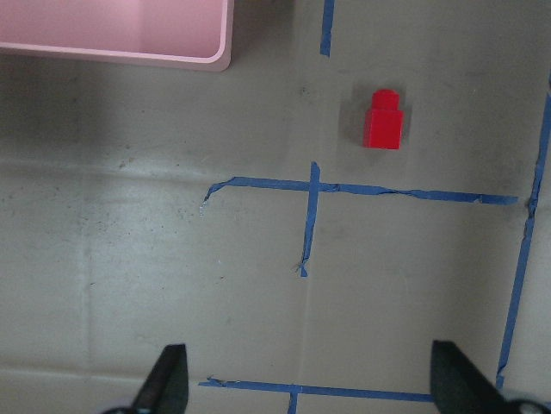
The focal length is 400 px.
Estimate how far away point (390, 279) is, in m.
0.449
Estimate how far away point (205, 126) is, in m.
0.421
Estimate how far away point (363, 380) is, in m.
0.471
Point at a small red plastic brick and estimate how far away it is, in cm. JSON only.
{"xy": [383, 118], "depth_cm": 38.8}
